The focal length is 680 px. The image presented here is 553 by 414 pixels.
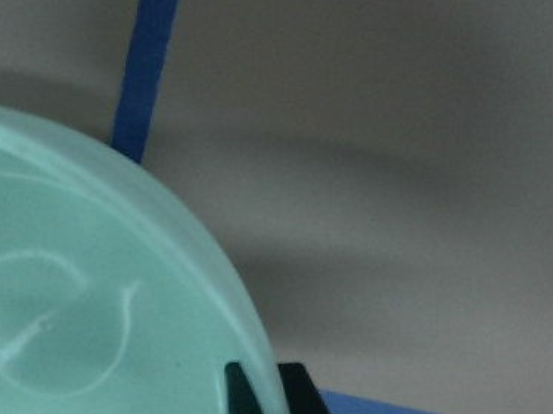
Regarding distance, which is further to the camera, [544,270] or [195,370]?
[544,270]

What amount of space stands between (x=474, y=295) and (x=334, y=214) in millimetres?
48

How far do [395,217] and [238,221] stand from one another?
1.74 inches

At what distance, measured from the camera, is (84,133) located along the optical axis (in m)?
0.181

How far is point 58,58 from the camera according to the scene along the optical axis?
0.175m

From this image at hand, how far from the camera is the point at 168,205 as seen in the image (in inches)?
7.11

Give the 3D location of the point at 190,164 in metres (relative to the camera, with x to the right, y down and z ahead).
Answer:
(-0.023, -0.012, 0.186)

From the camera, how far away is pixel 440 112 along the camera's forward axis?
0.189 metres

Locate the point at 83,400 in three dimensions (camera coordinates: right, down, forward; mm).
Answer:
(-53, 53, 189)

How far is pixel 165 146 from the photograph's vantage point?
184 mm

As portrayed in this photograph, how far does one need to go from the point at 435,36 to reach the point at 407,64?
10 mm

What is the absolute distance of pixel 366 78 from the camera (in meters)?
0.185

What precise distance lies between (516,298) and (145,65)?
0.411 feet

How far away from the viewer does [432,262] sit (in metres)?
0.201

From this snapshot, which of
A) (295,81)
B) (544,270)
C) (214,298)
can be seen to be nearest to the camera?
(214,298)

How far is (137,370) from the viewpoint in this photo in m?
0.186

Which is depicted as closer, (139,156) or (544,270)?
(139,156)

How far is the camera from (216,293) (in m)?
0.161

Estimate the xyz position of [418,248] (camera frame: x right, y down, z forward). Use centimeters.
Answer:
(4.0, 1.1, 19.9)

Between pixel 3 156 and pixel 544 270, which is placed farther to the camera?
pixel 544 270

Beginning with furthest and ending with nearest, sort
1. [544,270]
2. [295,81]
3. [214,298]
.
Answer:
[544,270]
[295,81]
[214,298]

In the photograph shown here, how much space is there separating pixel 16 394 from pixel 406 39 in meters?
0.144

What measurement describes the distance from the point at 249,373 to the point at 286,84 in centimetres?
7.7
